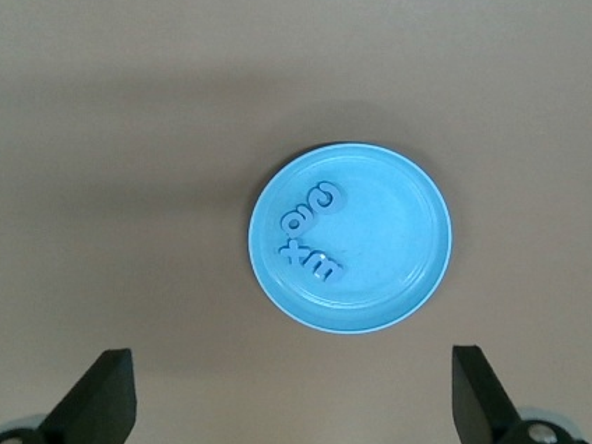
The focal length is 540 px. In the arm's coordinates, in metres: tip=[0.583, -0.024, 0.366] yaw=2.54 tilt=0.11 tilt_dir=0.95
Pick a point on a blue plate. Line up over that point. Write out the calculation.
Blue plate: at (404, 240)
Going straight down, the gripper lands at: (314, 136)
Gap right in the picture: about 0.089 m
Gap up in the picture: about -0.107 m
Picture right, in the arm's axes = (cos(yaw), sin(yaw)) = (cos(2.54), sin(2.54)) = (-0.824, 0.566)
Picture up, in the arm's axes = (-sin(yaw), cos(yaw)) = (-0.566, -0.824)
Move = gap right * picture right + gap up * picture up = 0.089 * (-0.824, 0.566) + (-0.107) * (-0.566, -0.824) = (-0.013, 0.139) m
Goal = tip + move = (0.583, -0.024) + (-0.013, 0.139) = (0.570, 0.115) m
Distance to move = sqrt((-0.013)^2 + 0.139^2) = 0.140 m
Lined up before moving (within 0.02 m)? 0.140 >= 0.02, so no
